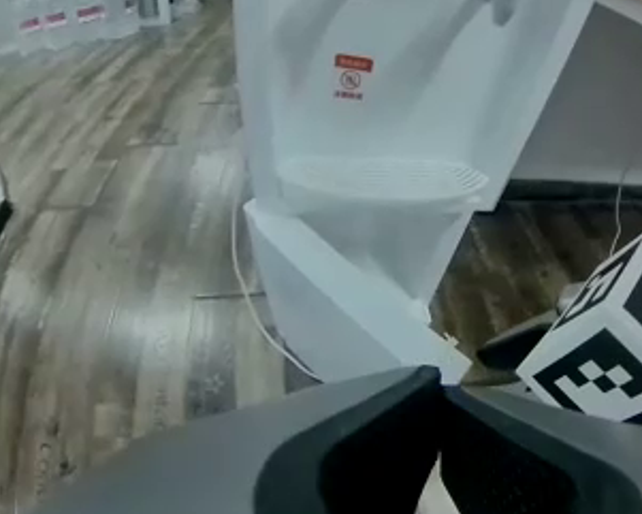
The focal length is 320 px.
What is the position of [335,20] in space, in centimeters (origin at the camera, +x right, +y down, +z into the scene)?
(0.0, -19.6, 23.5)

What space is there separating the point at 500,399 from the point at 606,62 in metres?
0.993

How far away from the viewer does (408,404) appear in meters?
0.089

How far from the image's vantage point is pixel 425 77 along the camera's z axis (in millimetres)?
271

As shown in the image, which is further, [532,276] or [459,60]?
[532,276]

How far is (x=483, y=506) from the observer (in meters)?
0.078

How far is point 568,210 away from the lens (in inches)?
37.20

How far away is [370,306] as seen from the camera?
312 millimetres

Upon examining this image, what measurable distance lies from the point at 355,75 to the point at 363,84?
0.012 meters

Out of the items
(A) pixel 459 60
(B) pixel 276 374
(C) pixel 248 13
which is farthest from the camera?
(B) pixel 276 374

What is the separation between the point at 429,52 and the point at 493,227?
78.4 centimetres

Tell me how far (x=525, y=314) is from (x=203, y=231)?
0.873 m

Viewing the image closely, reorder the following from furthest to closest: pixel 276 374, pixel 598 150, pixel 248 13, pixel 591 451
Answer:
pixel 598 150, pixel 276 374, pixel 248 13, pixel 591 451

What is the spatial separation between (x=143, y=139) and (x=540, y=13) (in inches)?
49.95

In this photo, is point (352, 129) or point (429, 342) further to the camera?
point (352, 129)

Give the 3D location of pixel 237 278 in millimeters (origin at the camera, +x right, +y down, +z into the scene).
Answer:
(-197, 50, 798)

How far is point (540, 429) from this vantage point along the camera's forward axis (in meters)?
0.063

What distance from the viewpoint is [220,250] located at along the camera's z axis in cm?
84.7

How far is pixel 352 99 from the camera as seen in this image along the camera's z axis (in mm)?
294

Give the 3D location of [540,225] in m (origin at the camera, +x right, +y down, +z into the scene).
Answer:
(0.725, -0.102, 0.901)

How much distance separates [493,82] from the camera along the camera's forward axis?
0.869 feet

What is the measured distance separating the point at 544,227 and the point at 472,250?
1.084 ft

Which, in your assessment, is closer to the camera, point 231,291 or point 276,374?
point 276,374
